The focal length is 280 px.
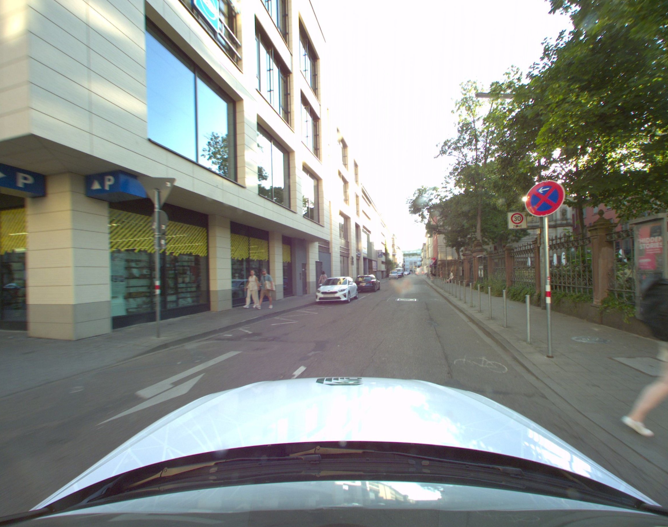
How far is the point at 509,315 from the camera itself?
8.34 meters

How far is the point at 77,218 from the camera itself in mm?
6495

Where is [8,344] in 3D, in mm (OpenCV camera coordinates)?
(-7166, 1764, 6138)

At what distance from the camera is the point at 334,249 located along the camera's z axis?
2659 cm

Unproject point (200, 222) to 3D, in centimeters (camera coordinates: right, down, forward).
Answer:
(-514, -154, 1081)

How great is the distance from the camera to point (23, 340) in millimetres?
6544

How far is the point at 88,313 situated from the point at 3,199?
4.41 metres

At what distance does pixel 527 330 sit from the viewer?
6.38 metres

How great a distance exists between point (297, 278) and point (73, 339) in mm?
12751

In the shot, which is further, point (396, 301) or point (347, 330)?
point (396, 301)

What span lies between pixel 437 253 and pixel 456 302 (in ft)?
136

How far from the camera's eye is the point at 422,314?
1007 cm

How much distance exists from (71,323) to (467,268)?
24823 mm

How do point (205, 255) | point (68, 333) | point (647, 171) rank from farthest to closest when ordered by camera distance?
point (205, 255) → point (68, 333) → point (647, 171)

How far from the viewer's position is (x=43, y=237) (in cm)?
670

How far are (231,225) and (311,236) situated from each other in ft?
21.5

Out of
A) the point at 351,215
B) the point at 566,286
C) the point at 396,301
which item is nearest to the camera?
the point at 566,286

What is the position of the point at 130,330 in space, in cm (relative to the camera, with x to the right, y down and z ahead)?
(-535, 175, 730)

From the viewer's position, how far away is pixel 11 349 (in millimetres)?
5720

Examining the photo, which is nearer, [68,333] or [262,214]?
[68,333]

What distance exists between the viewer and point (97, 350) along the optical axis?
18.3 feet

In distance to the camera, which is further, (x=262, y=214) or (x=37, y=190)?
(x=262, y=214)

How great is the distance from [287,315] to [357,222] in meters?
28.7
